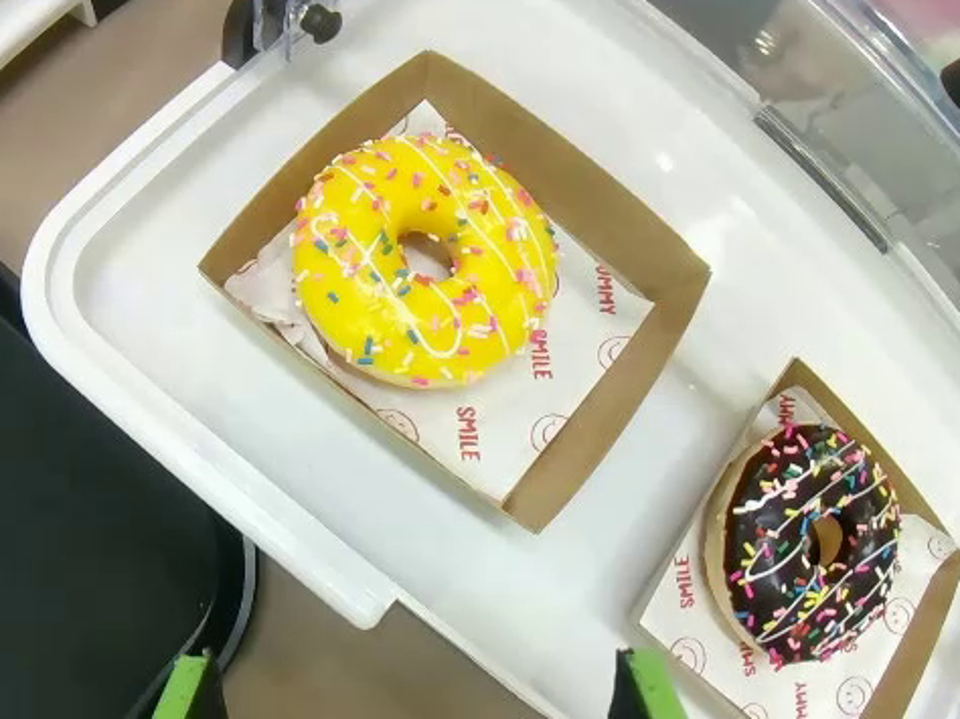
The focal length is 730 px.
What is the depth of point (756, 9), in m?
0.258
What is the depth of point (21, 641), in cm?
23.2
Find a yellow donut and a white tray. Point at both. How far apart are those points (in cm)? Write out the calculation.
Yellow donut: pixel (410, 327), depth ≈ 23.1 cm
White tray: pixel (126, 316), depth ≈ 24.5 cm
Difference across the image ≈ 10.0 cm
Depth difference = 24.5 − 23.1 = 1.4 cm
Distance = √(difference across the image² + depth difference²) = √(10.0² + 1.4²) = 10.1 cm
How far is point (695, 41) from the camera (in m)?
0.293
